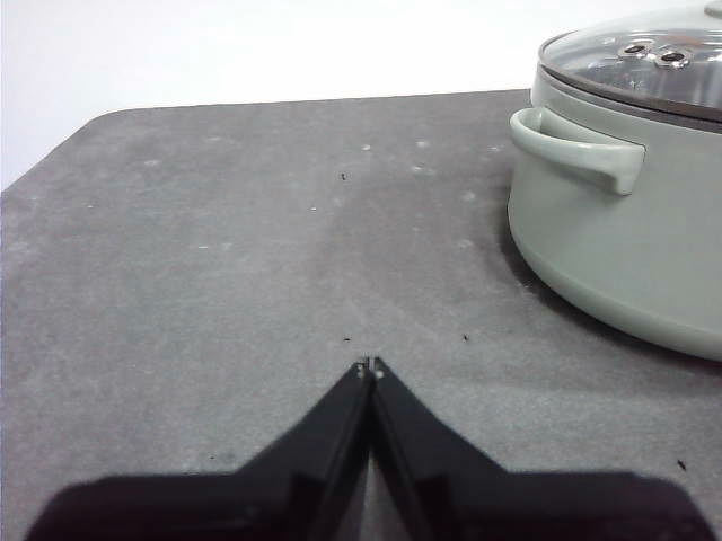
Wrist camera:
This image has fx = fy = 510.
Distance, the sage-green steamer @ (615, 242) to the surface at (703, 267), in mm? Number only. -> 40
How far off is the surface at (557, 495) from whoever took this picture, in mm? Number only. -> 54
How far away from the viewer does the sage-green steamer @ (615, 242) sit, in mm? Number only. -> 263
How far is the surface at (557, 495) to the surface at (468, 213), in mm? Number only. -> 406
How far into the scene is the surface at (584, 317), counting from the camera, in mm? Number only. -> 323
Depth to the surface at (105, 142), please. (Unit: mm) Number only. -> 633
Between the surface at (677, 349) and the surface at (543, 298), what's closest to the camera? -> surface at (677, 349)
